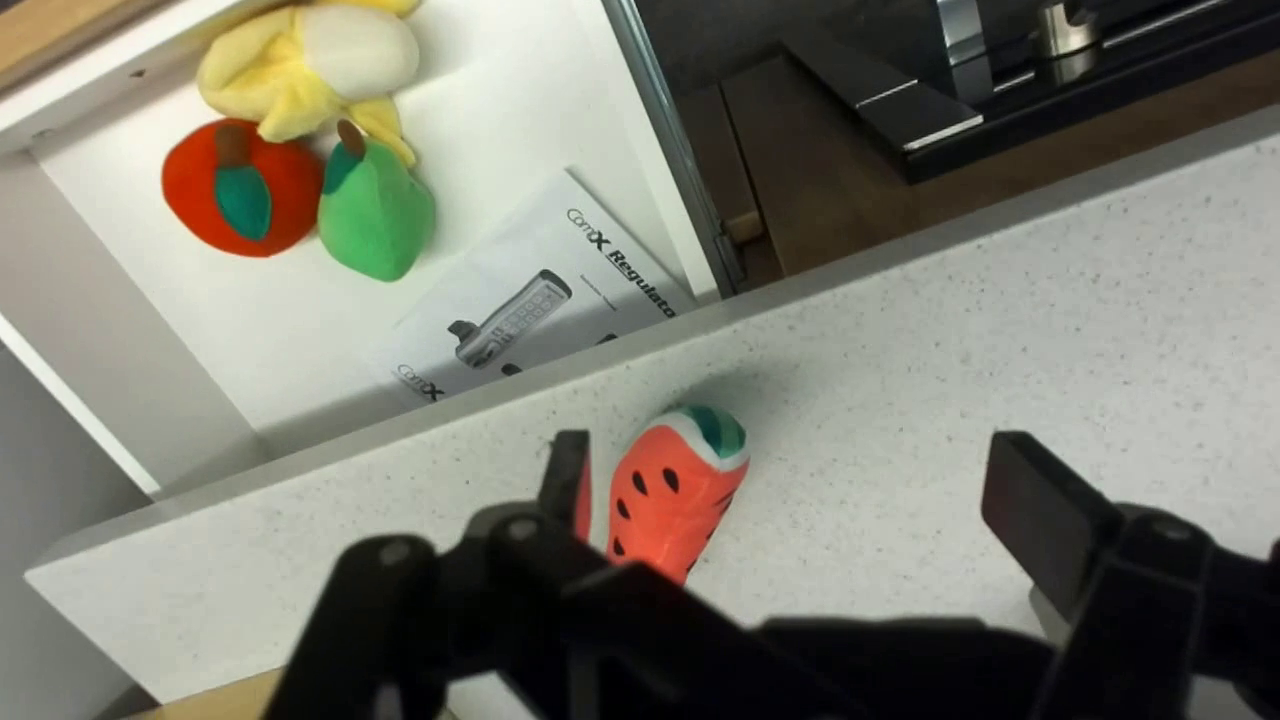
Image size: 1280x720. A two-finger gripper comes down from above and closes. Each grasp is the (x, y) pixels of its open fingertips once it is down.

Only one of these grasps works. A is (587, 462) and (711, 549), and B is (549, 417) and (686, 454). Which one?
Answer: A

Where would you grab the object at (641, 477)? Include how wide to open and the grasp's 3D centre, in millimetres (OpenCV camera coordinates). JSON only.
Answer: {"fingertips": [[599, 453], [747, 488]], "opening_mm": 70, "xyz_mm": [15, 49, 331]}

